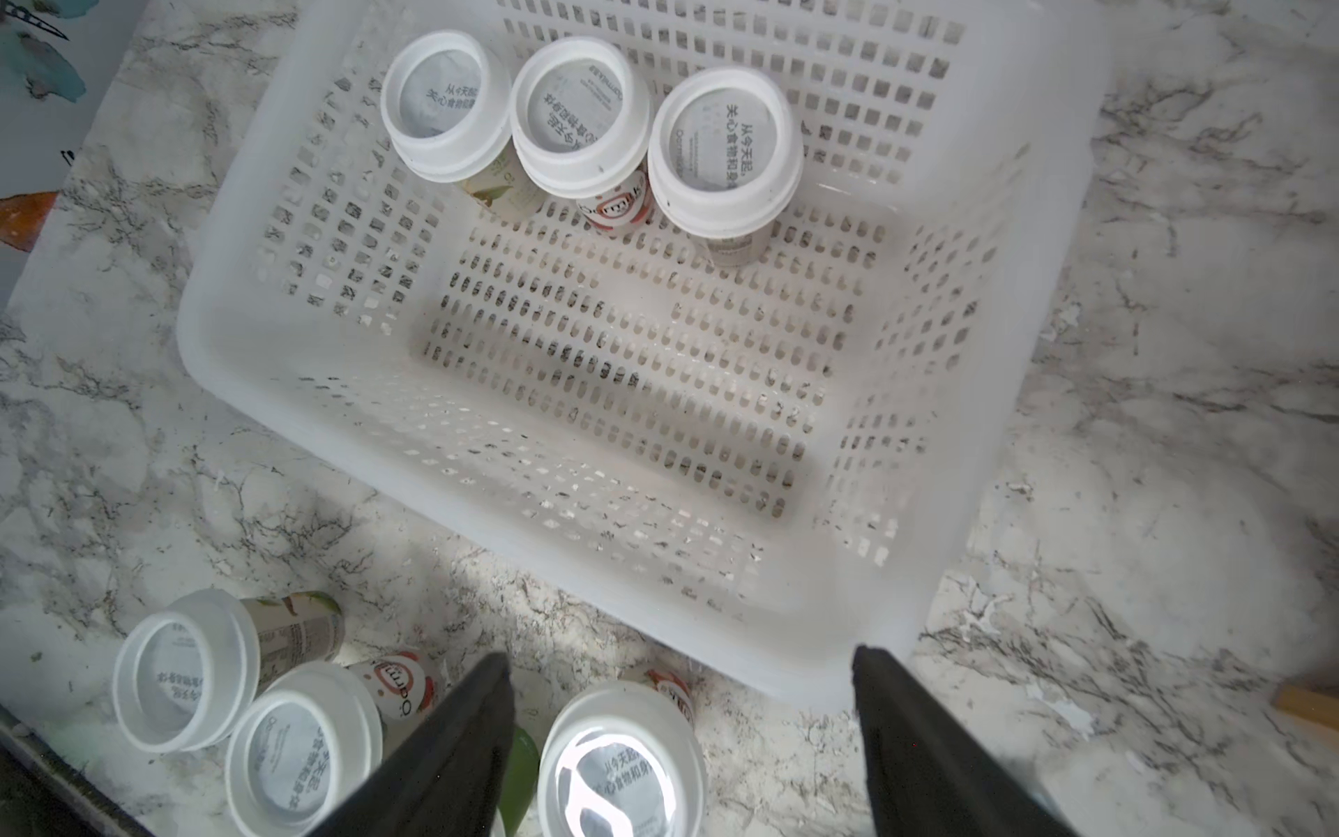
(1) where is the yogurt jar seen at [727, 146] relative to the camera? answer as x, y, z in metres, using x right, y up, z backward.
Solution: (0.024, 0.111, -0.209)
